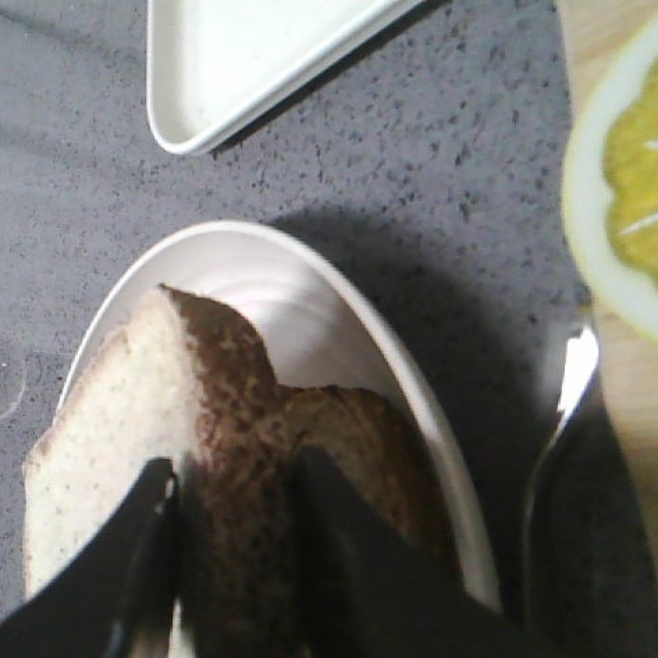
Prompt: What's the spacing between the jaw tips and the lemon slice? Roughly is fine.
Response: It measures 3 inches.

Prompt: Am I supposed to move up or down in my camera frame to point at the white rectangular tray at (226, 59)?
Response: Up, as the camera sees it.

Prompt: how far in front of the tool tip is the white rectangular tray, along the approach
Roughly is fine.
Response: Approx. 7 inches.

